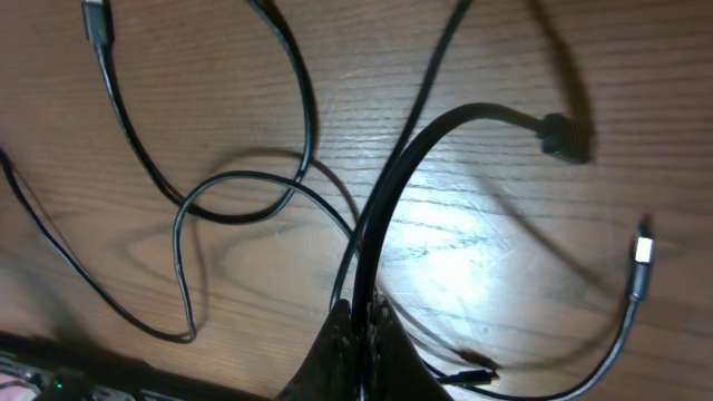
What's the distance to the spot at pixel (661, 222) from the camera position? Its depth is about 16.2 centimetres.
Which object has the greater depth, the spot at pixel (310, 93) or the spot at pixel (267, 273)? I think the spot at pixel (267, 273).
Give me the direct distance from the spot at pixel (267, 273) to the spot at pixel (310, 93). Around 13.8 centimetres, point to point.
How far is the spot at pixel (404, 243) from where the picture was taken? 21.1 centimetres or so.
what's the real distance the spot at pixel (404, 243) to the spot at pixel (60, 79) Close to 24.6 centimetres.
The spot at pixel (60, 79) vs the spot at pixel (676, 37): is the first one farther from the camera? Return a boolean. true
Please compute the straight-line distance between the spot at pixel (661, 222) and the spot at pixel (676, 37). My estimate is 7.9 centimetres.
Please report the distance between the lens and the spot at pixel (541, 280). Maybe 19.4 centimetres.
